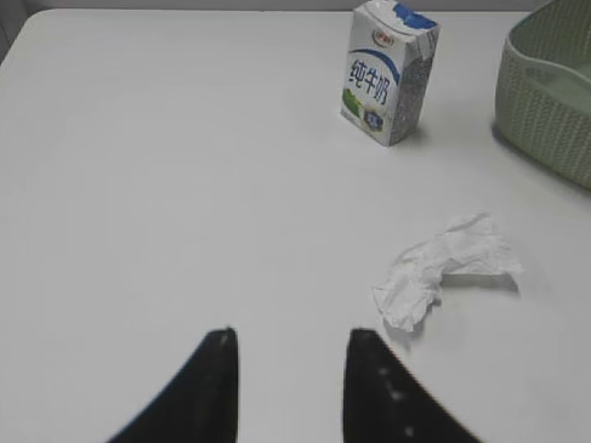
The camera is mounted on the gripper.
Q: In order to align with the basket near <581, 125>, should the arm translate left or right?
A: right
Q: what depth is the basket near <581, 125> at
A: approx. 45 centimetres
